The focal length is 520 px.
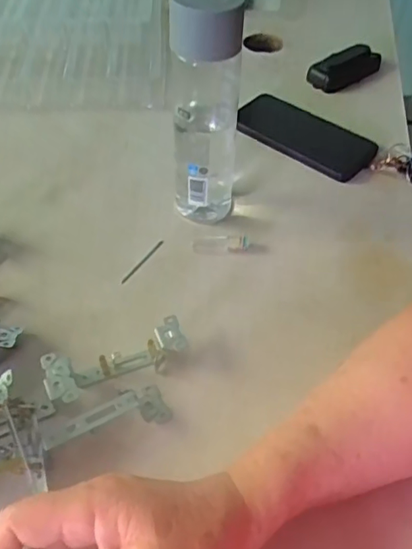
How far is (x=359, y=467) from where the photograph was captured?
0.309 meters

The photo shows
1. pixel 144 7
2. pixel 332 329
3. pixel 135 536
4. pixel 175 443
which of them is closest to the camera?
pixel 135 536

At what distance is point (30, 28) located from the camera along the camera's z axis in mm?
650

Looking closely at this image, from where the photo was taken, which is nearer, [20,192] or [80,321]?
[80,321]

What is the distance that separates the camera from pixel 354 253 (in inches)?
19.33

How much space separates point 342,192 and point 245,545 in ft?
1.251

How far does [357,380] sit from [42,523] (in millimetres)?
202

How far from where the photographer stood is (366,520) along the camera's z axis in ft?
1.075

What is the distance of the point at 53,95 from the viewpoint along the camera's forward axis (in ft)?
2.097

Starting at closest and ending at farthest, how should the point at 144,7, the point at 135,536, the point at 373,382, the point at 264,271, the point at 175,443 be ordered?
the point at 135,536 → the point at 373,382 → the point at 175,443 → the point at 264,271 → the point at 144,7

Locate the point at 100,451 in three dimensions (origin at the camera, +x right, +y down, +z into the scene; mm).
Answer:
(-75, 126, 363)

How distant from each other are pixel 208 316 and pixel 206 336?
2.3 centimetres

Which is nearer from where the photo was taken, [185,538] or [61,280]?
[185,538]

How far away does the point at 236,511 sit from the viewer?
0.896 feet

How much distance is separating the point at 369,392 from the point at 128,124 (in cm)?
44.9

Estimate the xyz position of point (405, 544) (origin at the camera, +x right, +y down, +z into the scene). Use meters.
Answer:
(0.127, 0.172, 0.321)

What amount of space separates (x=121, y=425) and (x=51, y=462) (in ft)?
0.175

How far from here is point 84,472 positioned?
13.99 inches

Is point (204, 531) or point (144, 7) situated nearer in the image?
point (204, 531)

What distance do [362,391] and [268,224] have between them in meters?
0.234

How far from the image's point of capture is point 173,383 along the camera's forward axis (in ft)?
1.292

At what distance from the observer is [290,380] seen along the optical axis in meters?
0.395

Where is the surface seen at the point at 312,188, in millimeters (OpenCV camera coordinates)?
(112, -91, 548)
